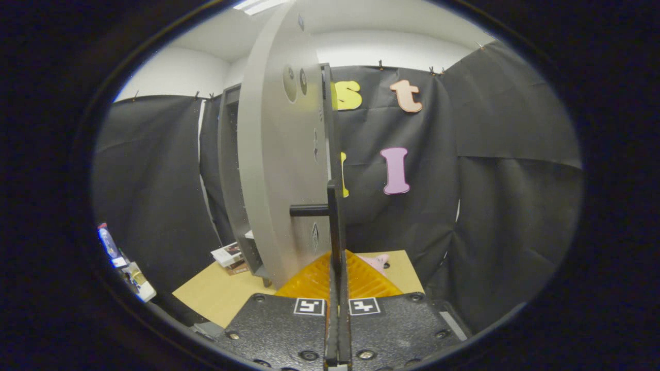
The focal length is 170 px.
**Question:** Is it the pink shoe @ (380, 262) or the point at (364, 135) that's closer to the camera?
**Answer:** The pink shoe @ (380, 262).

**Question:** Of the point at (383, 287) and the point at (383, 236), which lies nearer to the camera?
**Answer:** The point at (383, 287).

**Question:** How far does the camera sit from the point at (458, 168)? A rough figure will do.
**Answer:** 812 millimeters.

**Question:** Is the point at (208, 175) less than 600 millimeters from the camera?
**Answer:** No.

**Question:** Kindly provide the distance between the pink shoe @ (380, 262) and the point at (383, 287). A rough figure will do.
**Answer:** 664 millimeters.

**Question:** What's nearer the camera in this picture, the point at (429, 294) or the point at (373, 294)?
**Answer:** The point at (373, 294).

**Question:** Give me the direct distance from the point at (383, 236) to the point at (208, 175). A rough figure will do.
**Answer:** 1295 millimeters.

